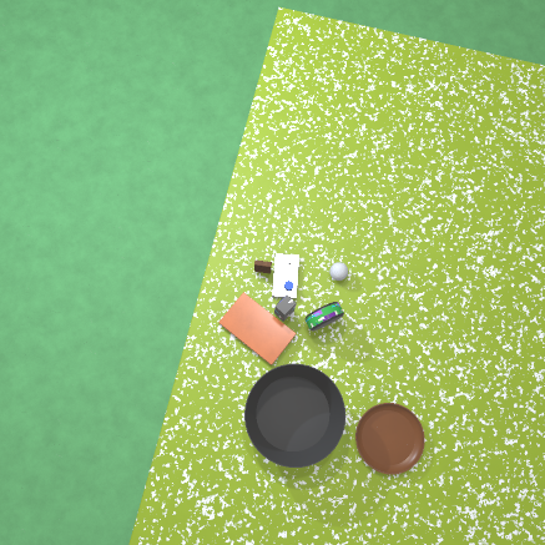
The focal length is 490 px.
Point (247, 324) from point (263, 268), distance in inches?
5.3in.
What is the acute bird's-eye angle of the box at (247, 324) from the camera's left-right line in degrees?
38 degrees.
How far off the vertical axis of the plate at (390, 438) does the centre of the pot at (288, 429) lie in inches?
8.6in.
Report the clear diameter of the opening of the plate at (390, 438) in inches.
5.8in.
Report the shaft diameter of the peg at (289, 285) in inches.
0.8in.
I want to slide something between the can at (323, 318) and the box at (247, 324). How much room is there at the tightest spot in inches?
1.3in.
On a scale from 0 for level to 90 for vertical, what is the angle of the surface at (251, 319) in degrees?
0 degrees.
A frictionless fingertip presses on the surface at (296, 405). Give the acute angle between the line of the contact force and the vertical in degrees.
0 degrees.
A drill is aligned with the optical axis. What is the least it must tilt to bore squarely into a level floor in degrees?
15 degrees.
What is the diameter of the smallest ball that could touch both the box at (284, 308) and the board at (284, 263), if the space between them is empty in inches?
0.4in.
